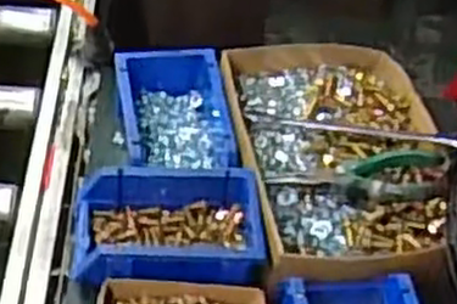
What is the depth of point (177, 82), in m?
0.837
